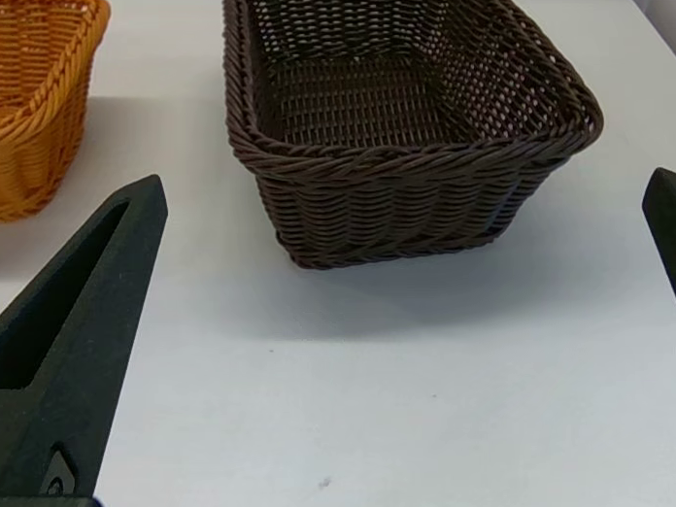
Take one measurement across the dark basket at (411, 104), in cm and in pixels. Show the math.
Real size ≈ 19.1 cm
Opposite edges: (228, 117), (575, 71)
Size in the image = √((575 − 228)² + (117 − 71)²) = 350 px
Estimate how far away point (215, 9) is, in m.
0.65
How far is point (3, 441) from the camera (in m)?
0.07
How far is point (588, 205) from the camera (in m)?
0.40
